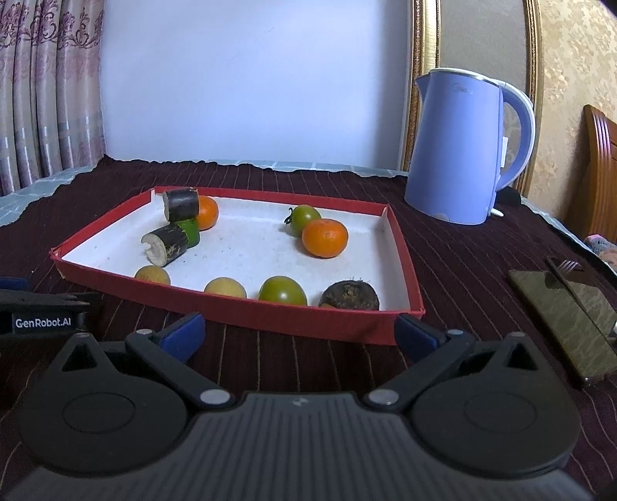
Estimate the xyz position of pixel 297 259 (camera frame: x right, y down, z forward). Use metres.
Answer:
(-0.003, 0.013, 0.278)

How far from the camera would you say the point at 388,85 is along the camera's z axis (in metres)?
0.73

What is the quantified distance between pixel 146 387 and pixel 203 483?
3.0 centimetres

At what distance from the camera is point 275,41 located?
2.395 feet

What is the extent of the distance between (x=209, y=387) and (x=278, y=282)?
0.13 meters

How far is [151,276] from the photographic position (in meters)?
0.20

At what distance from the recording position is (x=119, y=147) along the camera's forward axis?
1.01 meters

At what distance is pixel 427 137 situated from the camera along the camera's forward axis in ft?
1.27

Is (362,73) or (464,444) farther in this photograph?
(362,73)

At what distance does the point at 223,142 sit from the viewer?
922 millimetres

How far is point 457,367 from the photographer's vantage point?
7.0cm

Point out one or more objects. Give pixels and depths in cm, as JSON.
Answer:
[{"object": "dark brown rough bulb", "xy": [349, 295], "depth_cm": 19.6}, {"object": "lilac-blue electric kettle", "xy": [457, 150], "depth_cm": 35.7}, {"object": "green tomato", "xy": [305, 219], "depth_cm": 29.9}, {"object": "red-rimmed tray", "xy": [216, 297], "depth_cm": 17.7}, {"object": "mandarin", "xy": [206, 212], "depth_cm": 31.3}, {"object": "larger green fruit", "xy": [282, 291], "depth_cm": 18.8}]

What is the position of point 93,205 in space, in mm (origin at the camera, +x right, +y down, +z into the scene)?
(-354, -68, 395)

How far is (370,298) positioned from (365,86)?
2.512 ft

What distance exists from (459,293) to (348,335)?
13.0 cm

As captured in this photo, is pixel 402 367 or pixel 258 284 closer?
pixel 402 367

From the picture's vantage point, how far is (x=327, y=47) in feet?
2.34

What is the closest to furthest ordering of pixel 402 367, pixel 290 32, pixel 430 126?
pixel 402 367 < pixel 430 126 < pixel 290 32
